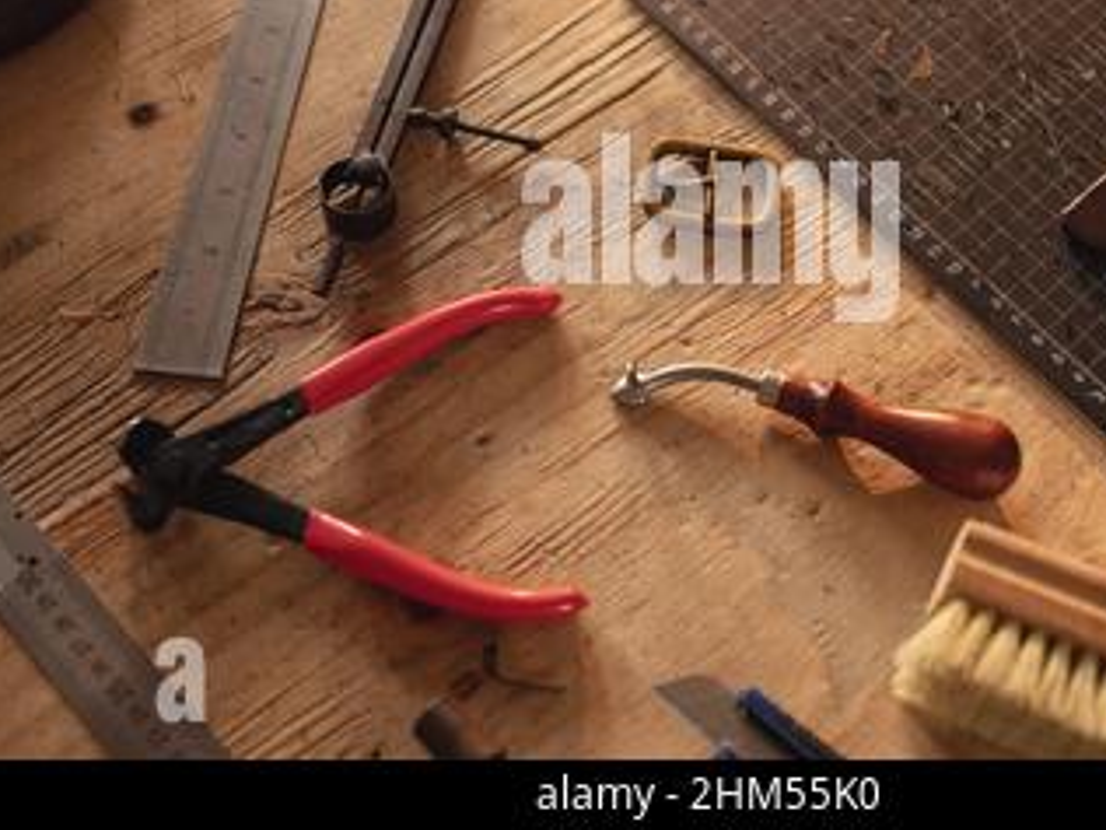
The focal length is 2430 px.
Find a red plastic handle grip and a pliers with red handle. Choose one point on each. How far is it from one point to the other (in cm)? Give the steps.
Red plastic handle grip: at (432, 576), depth ≈ 88.9 cm
Pliers with red handle: at (316, 530), depth ≈ 89.1 cm
Gap in the image plane ≈ 4.6 cm
Depth gap = 89.1 - 88.9 = 0.2 cm
Total distance = √(gap in the image plane² + depth gap²) = √(4.6² + 0.2²) = 4.6 cm
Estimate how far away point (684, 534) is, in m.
0.932
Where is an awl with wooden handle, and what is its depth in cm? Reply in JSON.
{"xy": [866, 422], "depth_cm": 92.7}
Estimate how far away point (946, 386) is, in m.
0.965
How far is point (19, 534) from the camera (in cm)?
92.1
